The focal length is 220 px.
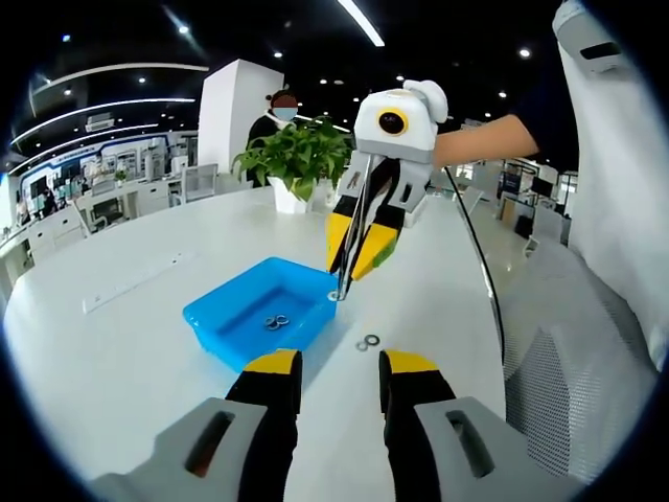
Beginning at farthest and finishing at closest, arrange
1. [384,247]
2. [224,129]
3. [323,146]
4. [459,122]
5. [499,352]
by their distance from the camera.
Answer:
[459,122] → [224,129] → [323,146] → [499,352] → [384,247]

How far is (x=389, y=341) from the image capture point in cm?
25.3

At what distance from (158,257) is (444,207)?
1.33 m

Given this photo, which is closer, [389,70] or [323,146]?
[323,146]

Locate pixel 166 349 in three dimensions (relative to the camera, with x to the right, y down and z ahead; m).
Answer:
(-0.207, 0.118, 0.186)

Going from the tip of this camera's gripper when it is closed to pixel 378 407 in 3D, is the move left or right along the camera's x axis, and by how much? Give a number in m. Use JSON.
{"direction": "right", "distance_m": 0.035}

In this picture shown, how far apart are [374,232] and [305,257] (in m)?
0.30

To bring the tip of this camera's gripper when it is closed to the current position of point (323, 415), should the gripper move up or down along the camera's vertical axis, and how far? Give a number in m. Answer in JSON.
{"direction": "down", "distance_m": 0.088}

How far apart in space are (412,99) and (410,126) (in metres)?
0.03

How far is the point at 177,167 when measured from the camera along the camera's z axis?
8.324ft

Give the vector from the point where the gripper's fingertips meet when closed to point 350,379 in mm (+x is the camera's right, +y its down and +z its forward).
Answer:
(9, 72, 84)

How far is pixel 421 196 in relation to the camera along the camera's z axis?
179 millimetres

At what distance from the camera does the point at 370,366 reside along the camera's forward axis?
21.6 centimetres

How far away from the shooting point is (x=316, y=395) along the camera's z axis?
0.583ft

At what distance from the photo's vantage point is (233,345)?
218 mm

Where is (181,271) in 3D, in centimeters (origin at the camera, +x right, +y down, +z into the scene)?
(-30.2, 3.7, 34.5)

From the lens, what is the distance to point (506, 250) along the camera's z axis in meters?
2.84

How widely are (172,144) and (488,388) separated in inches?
250.64

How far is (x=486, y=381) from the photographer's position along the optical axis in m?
0.18

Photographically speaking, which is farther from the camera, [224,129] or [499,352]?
[224,129]

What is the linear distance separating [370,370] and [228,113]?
11.461 ft

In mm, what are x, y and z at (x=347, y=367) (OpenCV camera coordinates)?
(10, 124, 213)

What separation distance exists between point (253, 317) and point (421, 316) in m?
0.24

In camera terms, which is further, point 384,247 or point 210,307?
point 210,307

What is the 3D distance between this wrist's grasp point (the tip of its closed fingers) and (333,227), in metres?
0.10

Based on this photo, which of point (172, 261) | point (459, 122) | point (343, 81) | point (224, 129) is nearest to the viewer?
point (172, 261)

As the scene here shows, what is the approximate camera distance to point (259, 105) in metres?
2.77
